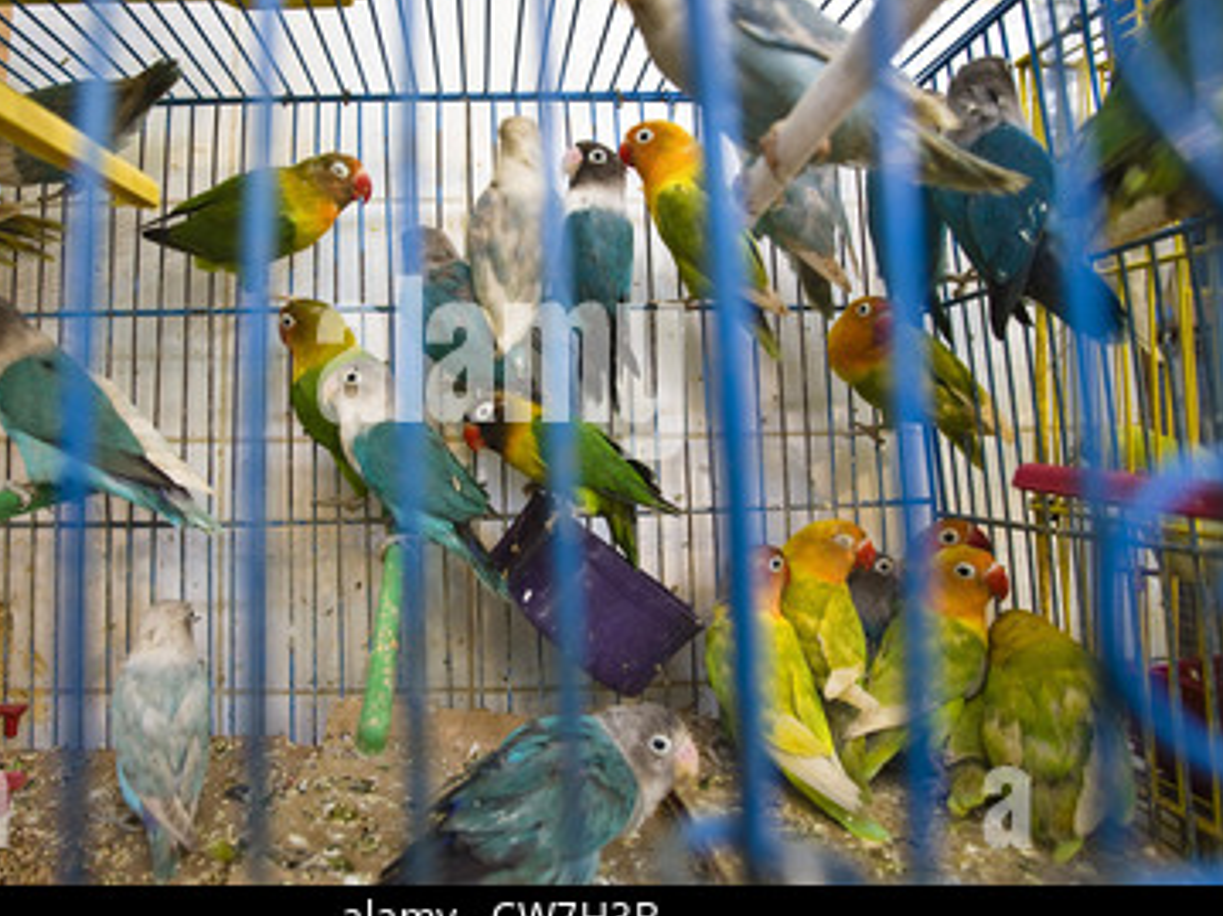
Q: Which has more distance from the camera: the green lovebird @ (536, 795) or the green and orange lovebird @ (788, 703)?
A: green and orange lovebird
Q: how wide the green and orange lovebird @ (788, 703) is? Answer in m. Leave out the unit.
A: 0.043
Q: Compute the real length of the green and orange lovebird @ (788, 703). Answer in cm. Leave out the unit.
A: 13.0
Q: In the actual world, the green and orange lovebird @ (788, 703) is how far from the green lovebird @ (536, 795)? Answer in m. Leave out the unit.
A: 0.133
